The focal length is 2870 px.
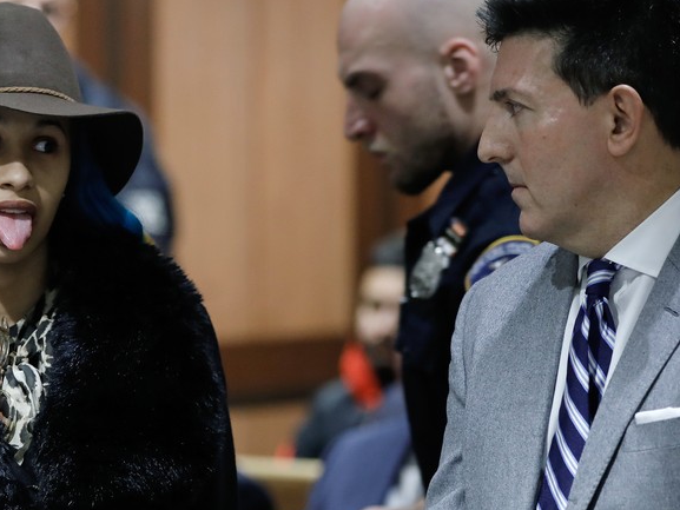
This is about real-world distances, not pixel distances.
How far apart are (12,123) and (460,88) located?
128 centimetres

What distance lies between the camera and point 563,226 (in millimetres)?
3411

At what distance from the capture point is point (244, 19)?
1213 cm

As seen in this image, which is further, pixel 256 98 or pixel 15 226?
pixel 256 98

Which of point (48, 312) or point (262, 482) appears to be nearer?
point (48, 312)

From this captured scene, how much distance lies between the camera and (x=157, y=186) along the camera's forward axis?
915 centimetres

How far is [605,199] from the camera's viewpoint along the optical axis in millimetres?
3361

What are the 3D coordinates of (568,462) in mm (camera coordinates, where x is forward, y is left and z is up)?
(3350, -266, -242)

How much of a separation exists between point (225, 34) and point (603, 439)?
891cm

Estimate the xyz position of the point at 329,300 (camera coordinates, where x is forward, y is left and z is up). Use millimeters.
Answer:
(12915, 48, -207)

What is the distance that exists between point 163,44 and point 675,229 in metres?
8.35

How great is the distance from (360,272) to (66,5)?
4.33m

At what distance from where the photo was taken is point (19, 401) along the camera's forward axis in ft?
13.0

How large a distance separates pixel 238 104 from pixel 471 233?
753cm

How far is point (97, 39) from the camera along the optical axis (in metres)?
11.2

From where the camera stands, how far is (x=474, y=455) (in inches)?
141

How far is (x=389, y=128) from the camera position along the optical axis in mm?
5010

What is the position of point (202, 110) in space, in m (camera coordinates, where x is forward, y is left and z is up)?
(11.94, 0.57, 0.60)

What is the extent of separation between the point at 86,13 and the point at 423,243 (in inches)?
251

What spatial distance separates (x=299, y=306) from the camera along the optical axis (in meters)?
12.8

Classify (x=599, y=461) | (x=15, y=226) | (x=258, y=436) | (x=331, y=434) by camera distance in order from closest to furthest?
(x=599, y=461) < (x=15, y=226) < (x=331, y=434) < (x=258, y=436)

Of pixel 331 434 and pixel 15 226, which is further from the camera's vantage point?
pixel 331 434

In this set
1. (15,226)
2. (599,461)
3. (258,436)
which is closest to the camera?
(599,461)
